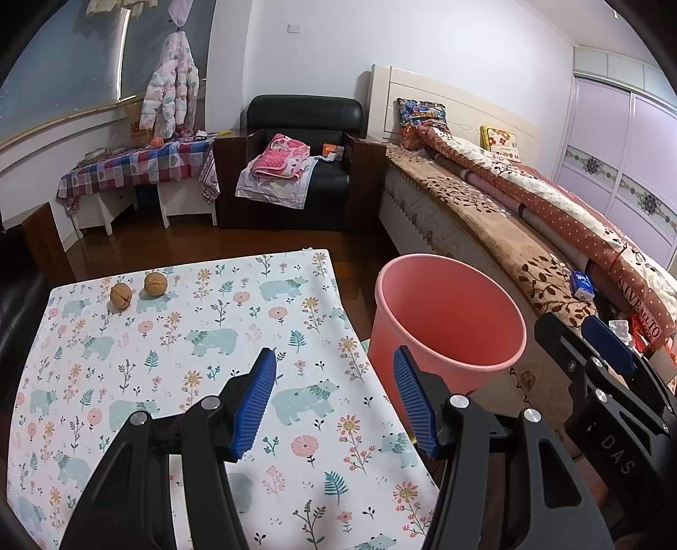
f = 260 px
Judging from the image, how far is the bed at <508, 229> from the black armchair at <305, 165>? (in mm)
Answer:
1044 mm
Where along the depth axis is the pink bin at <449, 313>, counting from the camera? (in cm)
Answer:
42.6 cm
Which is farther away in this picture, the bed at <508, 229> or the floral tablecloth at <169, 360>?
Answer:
the bed
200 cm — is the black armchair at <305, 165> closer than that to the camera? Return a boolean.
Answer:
true
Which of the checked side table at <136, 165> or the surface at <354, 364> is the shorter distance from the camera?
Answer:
the surface at <354, 364>
